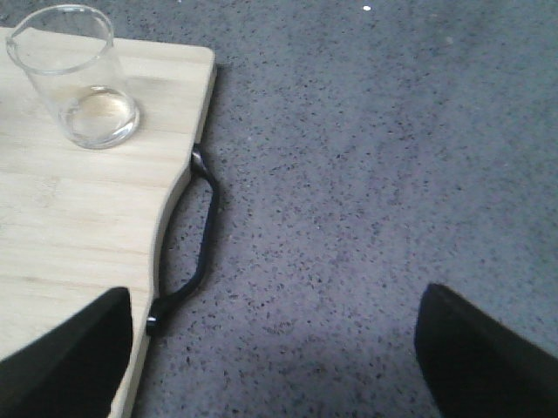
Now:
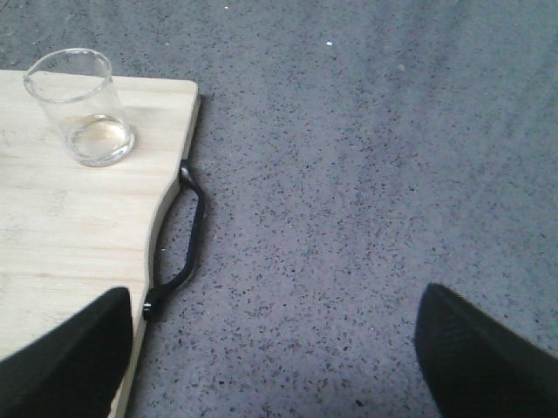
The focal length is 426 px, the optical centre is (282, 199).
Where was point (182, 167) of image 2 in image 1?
[194, 153]
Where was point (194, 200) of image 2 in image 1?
[208, 192]
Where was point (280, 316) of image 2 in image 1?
[303, 335]
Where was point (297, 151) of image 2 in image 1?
[327, 137]
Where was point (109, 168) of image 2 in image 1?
[109, 151]
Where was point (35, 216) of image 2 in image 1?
[23, 205]
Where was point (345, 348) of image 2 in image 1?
[378, 376]
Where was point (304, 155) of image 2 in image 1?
[335, 142]
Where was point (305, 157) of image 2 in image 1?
[336, 144]
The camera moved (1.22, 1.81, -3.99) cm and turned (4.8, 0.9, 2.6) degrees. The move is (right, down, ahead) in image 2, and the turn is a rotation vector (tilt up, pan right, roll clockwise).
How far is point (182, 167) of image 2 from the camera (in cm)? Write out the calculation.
Match in image 1: (194, 153)
Lens distortion: small
Without the rotation = (194, 153) rotated by (-4.8, -0.9, -2.6) degrees = (186, 193)
Disparity in y = 193 − 167 = 26 px
Pixels from centre = 193 − 199 = -6 px
Depth = (focal length × move down − pixels from centre × move ahead) / disparity = (426 × 1.81 − (-6) × (-3.99)) / 26 = (771.06 − 23.94) / 26 = 747.12 / 26 = 28.7 cm
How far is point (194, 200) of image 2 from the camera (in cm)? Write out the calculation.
Match in image 1: (208, 192)
Lens distortion: small
Without the rotation = (208, 192) rotated by (-4.8, -0.9, -2.6) degrees = (201, 231)
Disparity in y = 231 − 200 = 31 px
Pixels from centre = 231 − 199 = 32 px
Depth = (focal length × move down − pixels from centre × move ahead) / disparity = (426 × 1.81 − 32 × (-3.99)) / 31 = (771.06 − (-127.68)) / 31 = 898.74 / 31 = 29.0 cm
